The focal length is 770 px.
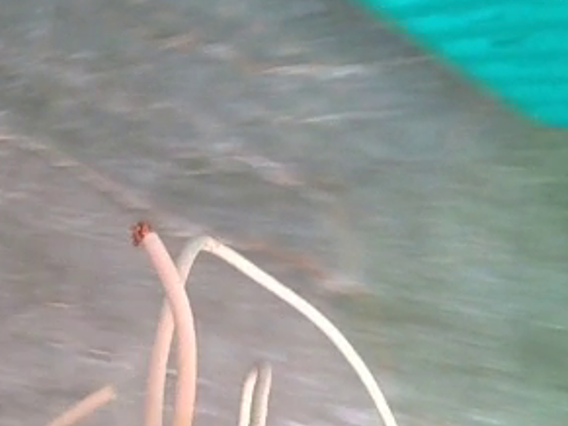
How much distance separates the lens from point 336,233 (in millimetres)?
197

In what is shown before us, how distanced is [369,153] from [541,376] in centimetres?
8.5

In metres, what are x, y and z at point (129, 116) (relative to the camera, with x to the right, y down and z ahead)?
(-0.034, -0.021, 0.168)

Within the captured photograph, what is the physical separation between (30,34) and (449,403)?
5.64 inches

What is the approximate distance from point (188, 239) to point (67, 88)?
0.043 metres

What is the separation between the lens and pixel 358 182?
7.90 inches

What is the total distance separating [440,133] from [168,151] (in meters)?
0.079

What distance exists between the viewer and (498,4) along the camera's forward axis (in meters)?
0.157

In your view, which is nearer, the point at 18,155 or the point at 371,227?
the point at 18,155

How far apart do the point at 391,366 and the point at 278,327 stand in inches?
1.41

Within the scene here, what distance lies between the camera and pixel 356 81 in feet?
0.663

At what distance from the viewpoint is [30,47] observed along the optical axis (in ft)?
0.516

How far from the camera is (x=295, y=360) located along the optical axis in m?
0.188

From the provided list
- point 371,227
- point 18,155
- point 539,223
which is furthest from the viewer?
point 539,223

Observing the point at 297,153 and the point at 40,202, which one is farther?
the point at 297,153

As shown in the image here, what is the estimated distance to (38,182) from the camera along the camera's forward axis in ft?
0.514

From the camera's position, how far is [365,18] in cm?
20.4

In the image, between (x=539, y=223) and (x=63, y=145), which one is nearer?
(x=63, y=145)

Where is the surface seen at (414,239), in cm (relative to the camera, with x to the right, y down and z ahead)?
(3.3, 0.7, 21.0)

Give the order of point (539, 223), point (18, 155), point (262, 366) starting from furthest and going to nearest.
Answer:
point (539, 223)
point (262, 366)
point (18, 155)

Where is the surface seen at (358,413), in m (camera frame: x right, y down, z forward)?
(0.018, 0.051, 0.197)

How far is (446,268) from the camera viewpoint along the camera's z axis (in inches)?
8.46

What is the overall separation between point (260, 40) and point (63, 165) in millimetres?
58
